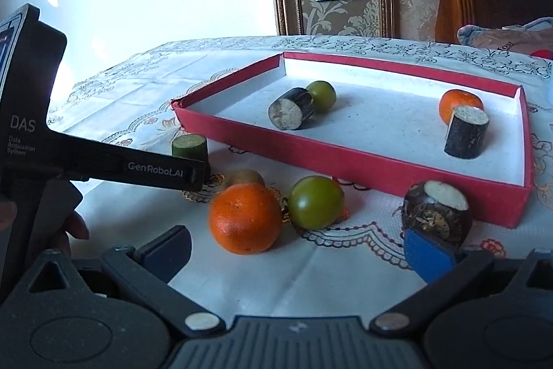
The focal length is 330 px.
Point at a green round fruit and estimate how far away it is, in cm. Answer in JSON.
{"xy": [315, 200], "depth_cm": 18.5}
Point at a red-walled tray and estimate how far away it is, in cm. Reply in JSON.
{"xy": [380, 138], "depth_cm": 27.8}
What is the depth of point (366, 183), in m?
0.223
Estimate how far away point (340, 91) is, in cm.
37.9
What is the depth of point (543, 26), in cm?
106.3
